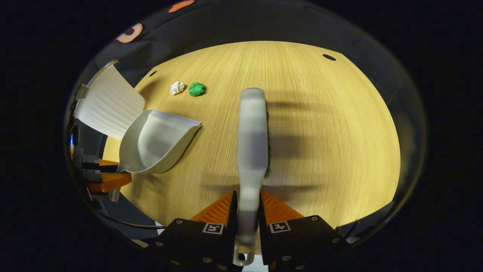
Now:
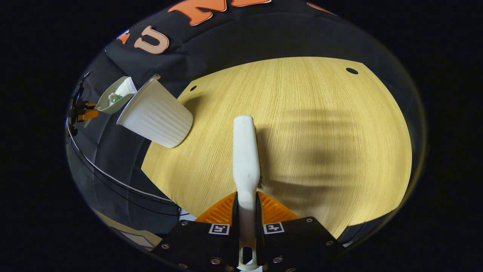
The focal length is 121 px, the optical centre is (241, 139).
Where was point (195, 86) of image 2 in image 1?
[155, 71]
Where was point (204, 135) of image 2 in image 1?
[159, 105]
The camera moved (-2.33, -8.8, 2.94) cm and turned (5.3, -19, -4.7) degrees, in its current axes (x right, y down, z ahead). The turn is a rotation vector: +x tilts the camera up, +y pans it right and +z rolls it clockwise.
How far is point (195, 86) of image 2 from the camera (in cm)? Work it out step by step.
Match in image 1: (155, 71)
Lens distortion: too large to triangulate
Depth ≈ 56.4 cm
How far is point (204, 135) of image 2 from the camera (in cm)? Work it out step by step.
Match in image 1: (159, 105)
Lens distortion: too large to triangulate
Depth ≈ 32.5 cm
